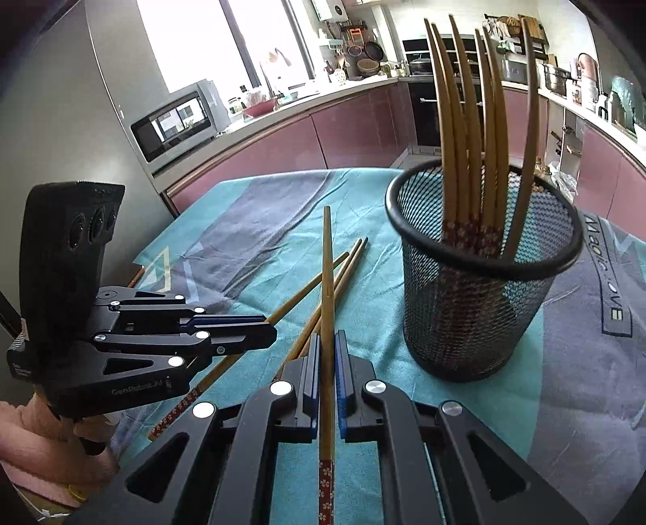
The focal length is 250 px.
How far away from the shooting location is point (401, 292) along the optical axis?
17.7cm

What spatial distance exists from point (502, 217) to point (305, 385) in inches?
4.60

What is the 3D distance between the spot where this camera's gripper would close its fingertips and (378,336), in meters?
0.046

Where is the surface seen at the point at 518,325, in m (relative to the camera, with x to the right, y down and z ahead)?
(0.085, 0.020, 0.083)

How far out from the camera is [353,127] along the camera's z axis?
4.080 feet

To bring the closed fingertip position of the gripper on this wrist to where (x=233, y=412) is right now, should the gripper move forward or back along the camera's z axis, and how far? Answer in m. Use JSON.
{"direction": "back", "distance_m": 0.056}

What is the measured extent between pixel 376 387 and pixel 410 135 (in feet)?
8.041

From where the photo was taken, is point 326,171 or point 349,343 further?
point 326,171

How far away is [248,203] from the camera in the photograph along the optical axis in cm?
36.2

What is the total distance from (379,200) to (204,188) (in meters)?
0.594

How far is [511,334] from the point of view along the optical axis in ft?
0.292

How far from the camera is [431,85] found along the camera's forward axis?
1.466 metres

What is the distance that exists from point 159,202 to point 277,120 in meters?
0.571

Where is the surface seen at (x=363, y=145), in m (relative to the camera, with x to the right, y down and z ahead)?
(0.247, -0.845, 1.383)

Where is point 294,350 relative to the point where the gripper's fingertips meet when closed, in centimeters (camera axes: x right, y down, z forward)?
(-2.1, 1.1, 3.1)

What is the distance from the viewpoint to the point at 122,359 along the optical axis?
8.3cm

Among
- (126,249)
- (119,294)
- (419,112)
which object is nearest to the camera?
(119,294)

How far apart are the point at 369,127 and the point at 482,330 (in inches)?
65.80

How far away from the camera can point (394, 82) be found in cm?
157.5

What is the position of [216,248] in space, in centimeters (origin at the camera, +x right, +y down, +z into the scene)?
(-14.0, -4.0, 29.8)

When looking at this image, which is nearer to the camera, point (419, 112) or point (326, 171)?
point (326, 171)

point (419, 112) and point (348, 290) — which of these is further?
point (419, 112)

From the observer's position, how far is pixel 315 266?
0.732 ft

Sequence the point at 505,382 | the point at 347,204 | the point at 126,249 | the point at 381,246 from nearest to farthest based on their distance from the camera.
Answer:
the point at 505,382 < the point at 381,246 < the point at 347,204 < the point at 126,249

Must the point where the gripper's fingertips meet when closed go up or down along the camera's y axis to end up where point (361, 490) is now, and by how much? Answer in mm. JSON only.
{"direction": "down", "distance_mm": 74}

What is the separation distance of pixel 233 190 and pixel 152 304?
0.333 meters

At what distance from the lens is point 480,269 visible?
6.1 centimetres
